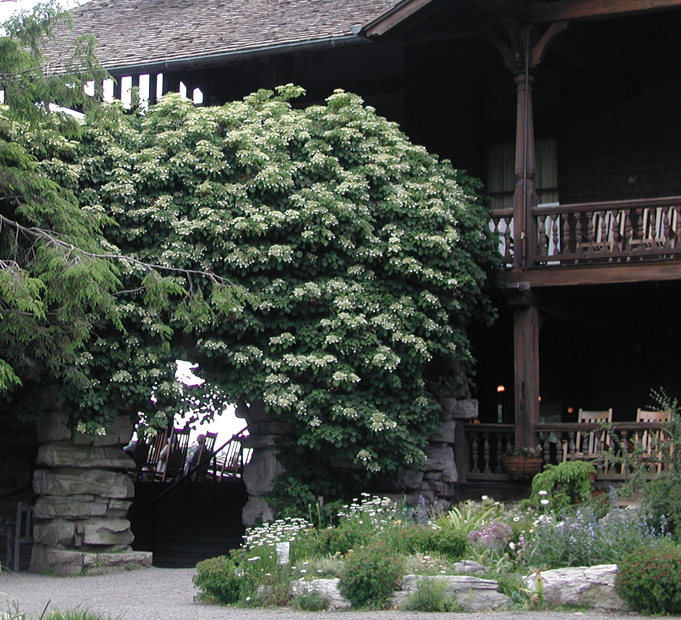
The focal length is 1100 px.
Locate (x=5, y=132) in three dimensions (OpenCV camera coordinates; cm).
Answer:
(-401, -213, 1320)

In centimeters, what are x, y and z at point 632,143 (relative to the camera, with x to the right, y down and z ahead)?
(457, -261, 1725)

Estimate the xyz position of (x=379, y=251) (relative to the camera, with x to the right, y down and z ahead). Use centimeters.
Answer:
(50, -76, 1412)

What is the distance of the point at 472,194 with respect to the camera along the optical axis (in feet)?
51.7

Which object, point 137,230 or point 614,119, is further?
point 614,119

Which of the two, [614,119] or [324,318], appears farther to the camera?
[614,119]

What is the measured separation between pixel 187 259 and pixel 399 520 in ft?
14.0

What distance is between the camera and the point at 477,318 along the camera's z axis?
613 inches

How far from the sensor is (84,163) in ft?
45.9

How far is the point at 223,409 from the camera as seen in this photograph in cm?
1424

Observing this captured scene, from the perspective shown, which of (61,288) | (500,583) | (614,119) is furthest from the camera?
(614,119)

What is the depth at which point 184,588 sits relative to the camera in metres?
12.0

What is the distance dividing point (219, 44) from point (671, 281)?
25.3 feet

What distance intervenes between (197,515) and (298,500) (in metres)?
4.29

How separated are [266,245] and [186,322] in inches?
55.8

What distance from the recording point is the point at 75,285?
12.0 metres

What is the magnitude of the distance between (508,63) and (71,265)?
22.8 ft

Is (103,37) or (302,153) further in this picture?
(103,37)

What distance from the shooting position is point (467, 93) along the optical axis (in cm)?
1841

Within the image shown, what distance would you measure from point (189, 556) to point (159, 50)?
7933mm

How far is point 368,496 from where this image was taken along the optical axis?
540 inches

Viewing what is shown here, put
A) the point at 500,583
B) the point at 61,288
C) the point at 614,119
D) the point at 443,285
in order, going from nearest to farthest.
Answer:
the point at 500,583, the point at 61,288, the point at 443,285, the point at 614,119

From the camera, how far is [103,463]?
14289 mm
